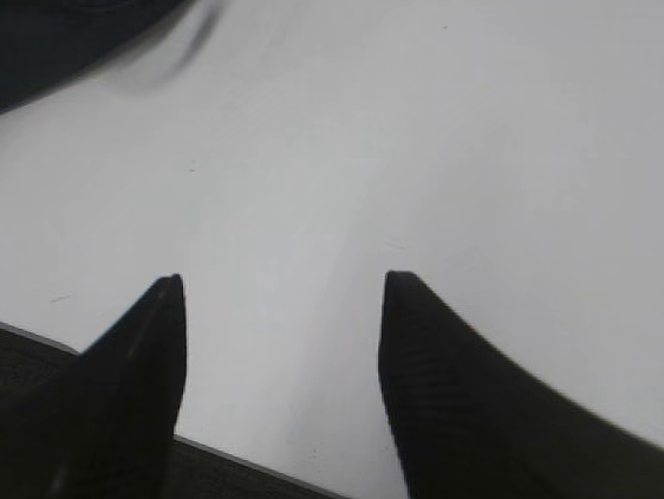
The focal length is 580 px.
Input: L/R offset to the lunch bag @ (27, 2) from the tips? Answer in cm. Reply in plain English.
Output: 16.3 cm to the left or so.
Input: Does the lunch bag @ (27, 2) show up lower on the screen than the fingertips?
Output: No.
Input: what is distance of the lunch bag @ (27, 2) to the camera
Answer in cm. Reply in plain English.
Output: It's about 38.7 cm away.
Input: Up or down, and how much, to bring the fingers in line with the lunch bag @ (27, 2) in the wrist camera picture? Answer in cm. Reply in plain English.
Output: Offset is 2.8 cm up.
